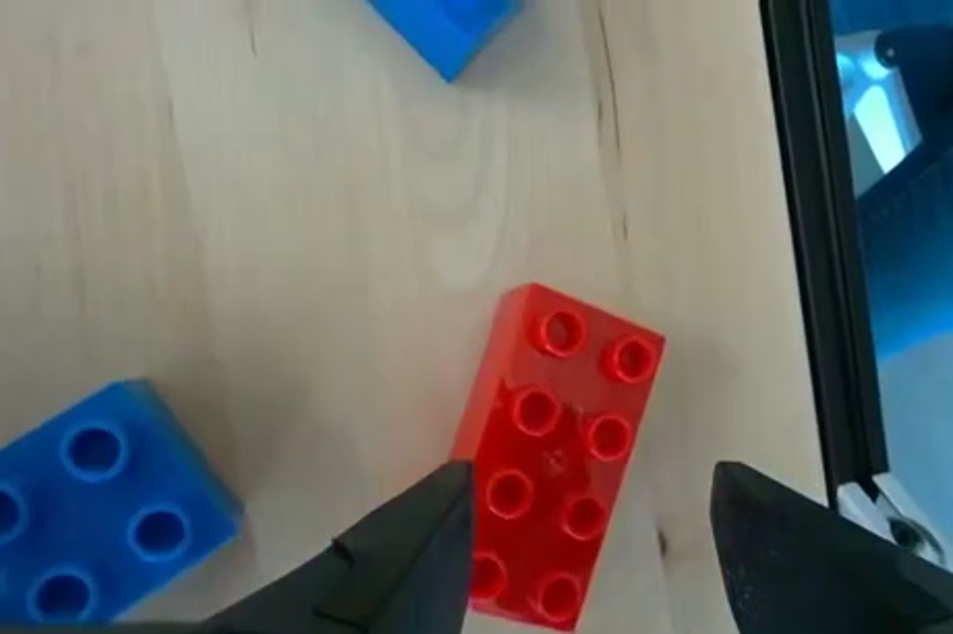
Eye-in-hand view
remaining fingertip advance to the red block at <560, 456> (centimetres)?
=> 2.1
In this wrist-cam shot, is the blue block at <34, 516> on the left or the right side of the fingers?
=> left
